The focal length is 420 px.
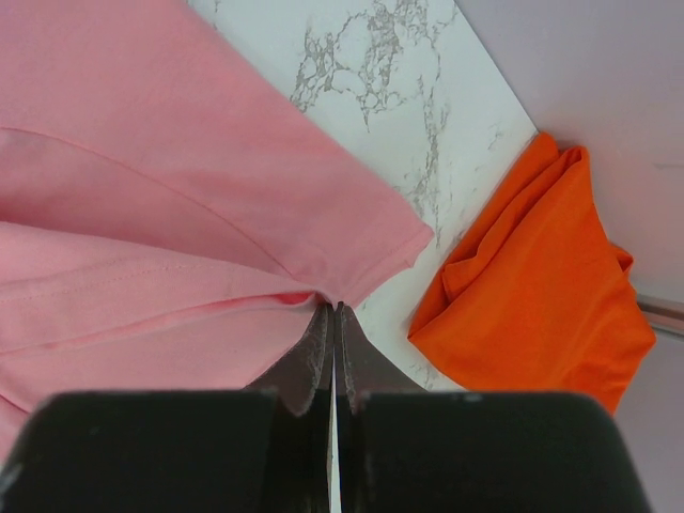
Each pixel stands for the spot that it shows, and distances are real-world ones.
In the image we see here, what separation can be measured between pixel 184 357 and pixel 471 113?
252 millimetres

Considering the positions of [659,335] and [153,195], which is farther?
[659,335]

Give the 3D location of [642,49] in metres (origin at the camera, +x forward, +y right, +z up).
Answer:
(0.232, 0.170, 0.117)

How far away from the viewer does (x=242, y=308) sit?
0.226 meters

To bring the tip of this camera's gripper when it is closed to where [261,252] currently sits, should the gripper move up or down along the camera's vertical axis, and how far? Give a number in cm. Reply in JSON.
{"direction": "up", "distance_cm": 2.3}

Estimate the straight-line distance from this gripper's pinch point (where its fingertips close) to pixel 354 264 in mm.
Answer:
115

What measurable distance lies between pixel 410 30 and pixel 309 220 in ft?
0.466

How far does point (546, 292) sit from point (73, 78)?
1.090 feet

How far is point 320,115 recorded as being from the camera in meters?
0.249

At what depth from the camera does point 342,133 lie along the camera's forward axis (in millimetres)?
258

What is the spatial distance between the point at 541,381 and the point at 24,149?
0.367 metres

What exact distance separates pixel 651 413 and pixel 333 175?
1.308 ft

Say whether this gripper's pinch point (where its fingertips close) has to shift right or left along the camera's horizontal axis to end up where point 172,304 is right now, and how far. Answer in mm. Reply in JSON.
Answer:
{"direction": "left", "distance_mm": 83}

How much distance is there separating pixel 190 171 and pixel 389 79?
0.140 metres

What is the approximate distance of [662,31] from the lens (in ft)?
0.717

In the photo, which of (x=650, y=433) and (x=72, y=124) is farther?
(x=650, y=433)

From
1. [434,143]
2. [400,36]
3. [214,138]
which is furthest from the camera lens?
[434,143]

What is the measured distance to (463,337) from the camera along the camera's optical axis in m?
0.303

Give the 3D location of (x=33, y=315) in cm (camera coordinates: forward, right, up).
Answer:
(19.4, -14.4, -2.7)

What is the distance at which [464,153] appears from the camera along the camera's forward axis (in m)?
0.305

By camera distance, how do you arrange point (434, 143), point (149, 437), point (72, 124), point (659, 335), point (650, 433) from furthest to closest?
point (659, 335)
point (650, 433)
point (434, 143)
point (72, 124)
point (149, 437)

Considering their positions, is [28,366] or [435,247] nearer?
[28,366]

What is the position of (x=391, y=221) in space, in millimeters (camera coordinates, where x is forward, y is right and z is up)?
(264, 32, 22)

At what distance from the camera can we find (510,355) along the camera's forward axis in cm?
31.7

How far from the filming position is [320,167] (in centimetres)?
24.7

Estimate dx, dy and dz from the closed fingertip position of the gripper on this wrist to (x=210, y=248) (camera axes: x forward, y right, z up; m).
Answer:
(0.077, -0.069, 0.026)

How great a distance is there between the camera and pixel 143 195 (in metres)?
0.208
